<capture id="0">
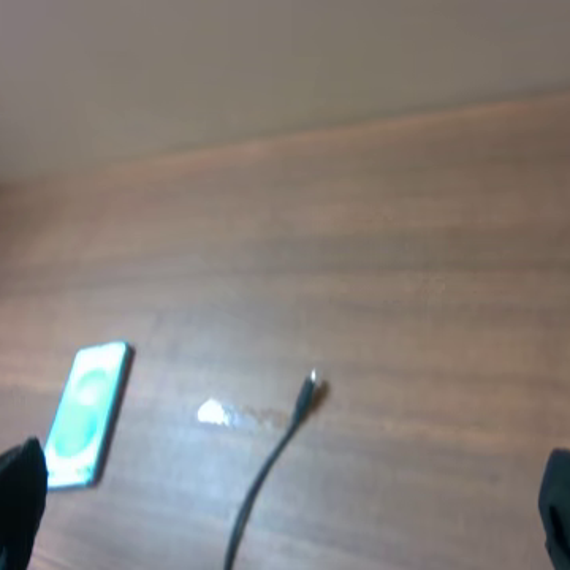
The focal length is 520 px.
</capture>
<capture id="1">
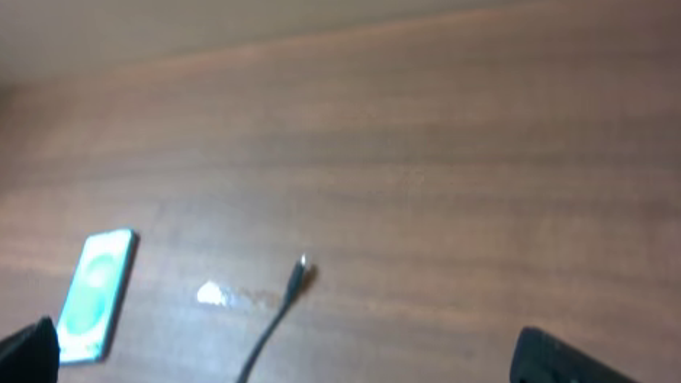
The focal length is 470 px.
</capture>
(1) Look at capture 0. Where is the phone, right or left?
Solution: left
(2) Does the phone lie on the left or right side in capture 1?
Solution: left
